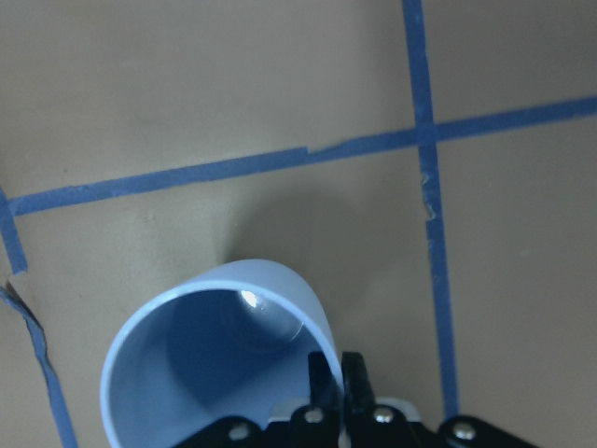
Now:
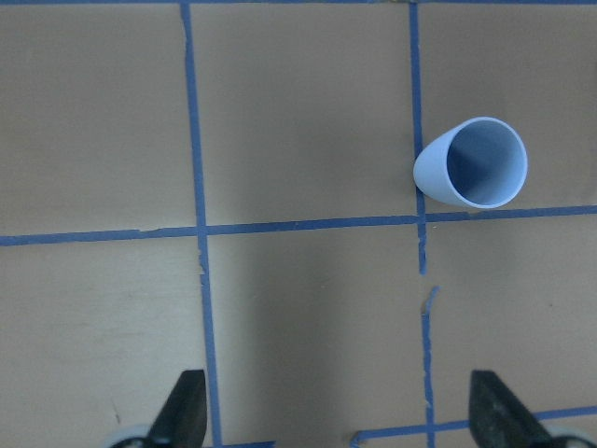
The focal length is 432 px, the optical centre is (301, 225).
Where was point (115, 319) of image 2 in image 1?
hidden
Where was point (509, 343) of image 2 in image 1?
out of view
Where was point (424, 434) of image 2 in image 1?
out of view
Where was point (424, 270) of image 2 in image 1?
out of view
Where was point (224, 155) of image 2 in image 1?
out of view
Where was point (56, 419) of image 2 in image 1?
out of view
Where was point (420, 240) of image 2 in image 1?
out of view
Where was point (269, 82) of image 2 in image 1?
out of view
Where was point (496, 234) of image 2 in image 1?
out of view
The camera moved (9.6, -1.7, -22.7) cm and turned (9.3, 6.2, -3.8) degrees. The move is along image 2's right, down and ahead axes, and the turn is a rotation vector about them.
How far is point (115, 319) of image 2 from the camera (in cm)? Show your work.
In image 1: hidden, so can't triangulate
Depth ≈ 46.0 cm
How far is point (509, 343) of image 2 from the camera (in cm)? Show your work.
In image 1: out of view, so can't triangulate
Depth ≈ 50.0 cm
